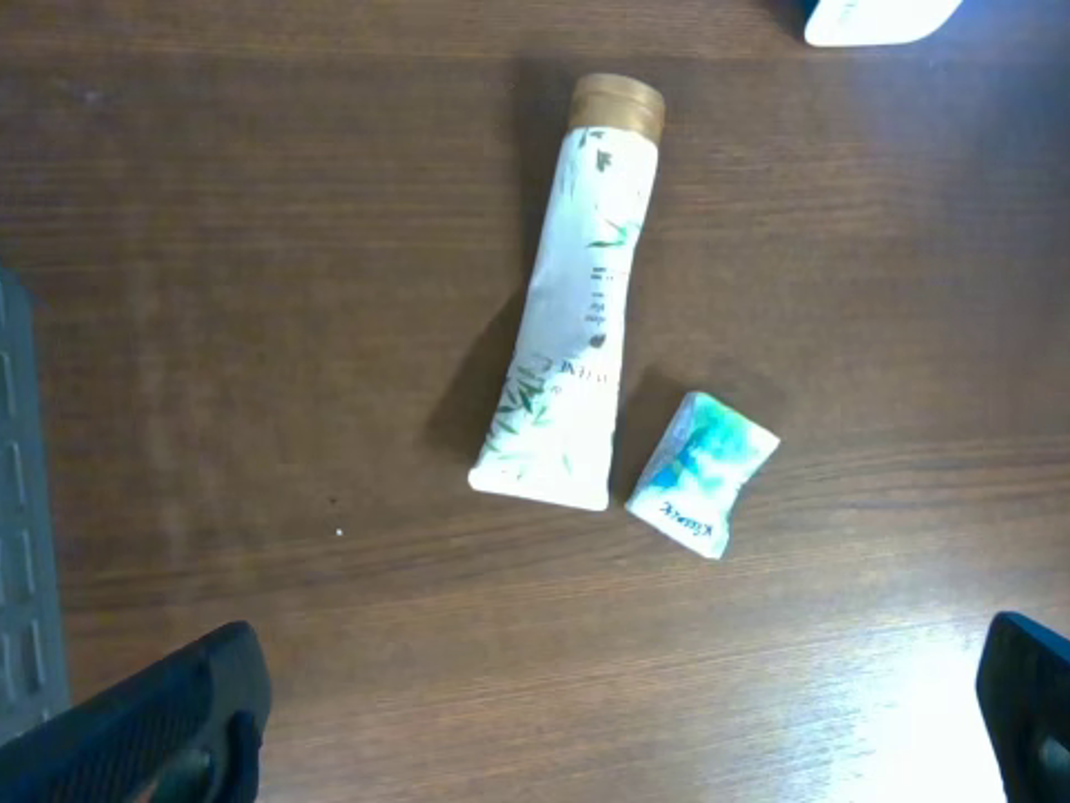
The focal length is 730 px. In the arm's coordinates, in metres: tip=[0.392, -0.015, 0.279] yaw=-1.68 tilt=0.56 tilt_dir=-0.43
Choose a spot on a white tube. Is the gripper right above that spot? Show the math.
White tube: pixel (545, 460)
Where the gripper would land: (517, 507)
Offset right in the picture ≈ 0.011 m
Offset up in the picture ≈ 0.024 m
Picture right, in the arm's axes = (cos(yaw), sin(yaw)) = (cos(-1.68), sin(-1.68)) = (-0.109, -0.994)
Picture up, in the arm's axes = (-sin(yaw), cos(yaw)) = (0.994, -0.109)
Move = offset right * picture right + offset up * picture up = 0.011 * (-0.109, -0.994) + 0.024 * (0.994, -0.109) = (0.023, -0.014) m
New position = tip + move = (0.392, -0.015) + (0.023, -0.014) = (0.415, -0.029) m
Length of the move = sqrt(0.023^2 + (-0.014)^2) = 0.027 m
Lined up (within 0.02 m)? 0.027 >= 0.02, so no
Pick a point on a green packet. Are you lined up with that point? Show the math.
Green packet: pixel (712, 449)
Where the gripper would land: (517, 507)
Offset right in the picture ≈ 0.094 m
Offset up in the picture ≈ 0.031 m
Picture right, in the arm's axes = (cos(yaw), sin(yaw)) = (cos(-1.68), sin(-1.68)) = (-0.109, -0.994)
Picture up, in the arm's axes = (-sin(yaw), cos(yaw)) = (0.994, -0.109)
Move = offset right * picture right + offset up * picture up = 0.094 * (-0.109, -0.994) + 0.031 * (0.994, -0.109) = (0.021, -0.097) m
New position = tip + move = (0.392, -0.015) + (0.021, -0.097) = (0.413, -0.112) m
Length of the move = sqrt(0.021^2 + (-0.097)^2) = 0.099 m
Lined up (within 0.02 m)? 0.099 >= 0.02, so no
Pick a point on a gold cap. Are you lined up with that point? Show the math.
Gold cap: pixel (614, 101)
Where the gripper would land: (517, 507)
Offset right in the picture ≈ 0.039 m
Offset up in the picture ≈ 0.198 m
Picture right, in the arm's axes = (cos(yaw), sin(yaw)) = (cos(-1.68), sin(-1.68)) = (-0.109, -0.994)
Picture up, in the arm's axes = (-sin(yaw), cos(yaw)) = (0.994, -0.109)
Move = offset right * picture right + offset up * picture up = 0.039 * (-0.109, -0.994) + 0.198 * (0.994, -0.109) = (0.193, -0.060) m
New position = tip + move = (0.392, -0.015) + (0.193, -0.060) = (0.585, -0.075) m
Length of the move = sqrt(0.193^2 + (-0.060)^2) = 0.202 m
Lined up (within 0.02 m)? 0.202 >= 0.02, so no
